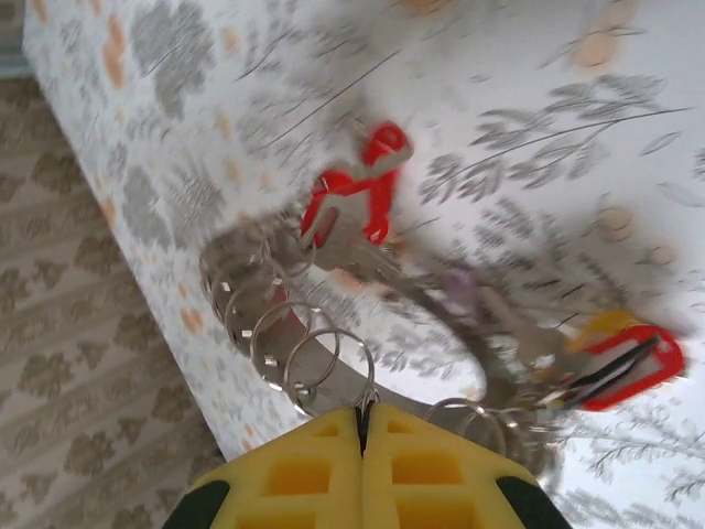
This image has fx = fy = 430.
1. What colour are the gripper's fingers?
The gripper's fingers are mainly yellow.
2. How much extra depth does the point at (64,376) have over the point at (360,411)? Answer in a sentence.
Relative to the point at (360,411), the point at (64,376) is further back by 56.8 cm.
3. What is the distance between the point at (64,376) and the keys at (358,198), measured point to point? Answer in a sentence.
The distance from the point at (64,376) to the keys at (358,198) is 65.1 cm.
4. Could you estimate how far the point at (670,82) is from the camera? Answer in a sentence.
The point at (670,82) appears at a camera distance of 13.3 cm.
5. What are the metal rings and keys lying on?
A white surface with a leaf pattern
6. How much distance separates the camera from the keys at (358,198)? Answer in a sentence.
From the look of it, the keys at (358,198) are 23.0 cm from the camera.
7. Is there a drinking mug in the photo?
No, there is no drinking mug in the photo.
